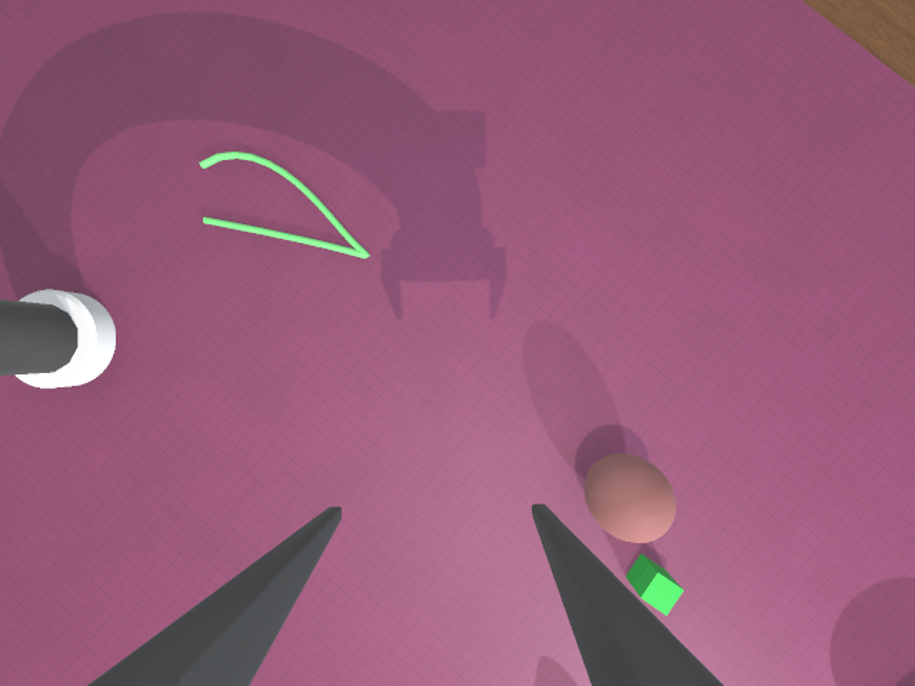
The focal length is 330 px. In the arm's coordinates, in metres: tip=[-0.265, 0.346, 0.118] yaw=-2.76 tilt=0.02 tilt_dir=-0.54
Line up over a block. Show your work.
Block: at (654, 585)
Going straight down, the gripper lands at: (452, 415)
Error right in the image ≈ 0.167 m
Error up in the image ≈ -0.140 m
Image right, in the arm's axes = (cos(yaw), sin(yaw)) = (cos(-2.76), sin(-2.76)) = (-0.928, -0.372)
Image up, in the arm's axes = (-sin(yaw), cos(yaw)) = (0.372, -0.928)
Move = error right * image right + error up * image up = 0.167 * (-0.928, -0.372) + (-0.140) * (0.372, -0.928) = (-0.207, 0.068) m
New position = tip + move = (-0.265, 0.346) + (-0.207, 0.068) = (-0.472, 0.414) m
Distance to move = sqrt((-0.207)^2 + 0.068^2) = 0.218 m
Already lined up (within 0.02 m)? 0.218 >= 0.02, so no
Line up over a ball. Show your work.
Ball: at (629, 498)
Going straight down, the gripper lands at: (452, 415)
Error right in the image ≈ 0.132 m
Error up in the image ≈ -0.051 m
Image right, in the arm's axes = (cos(yaw), sin(yaw)) = (cos(-2.76), sin(-2.76)) = (-0.928, -0.372)
Image up, in the arm's axes = (-sin(yaw), cos(yaw)) = (0.372, -0.928)
Move = error right * image right + error up * image up = 0.132 * (-0.928, -0.372) + (-0.051) * (0.372, -0.928) = (-0.141, -0.002) m
New position = tip + move = (-0.265, 0.346) + (-0.141, -0.002) = (-0.406, 0.344) m
Distance to move = sqrt((-0.141)^2 + (-0.002)^2) = 0.141 m
Already lined up (within 0.02 m)? 0.141 >= 0.02, so no
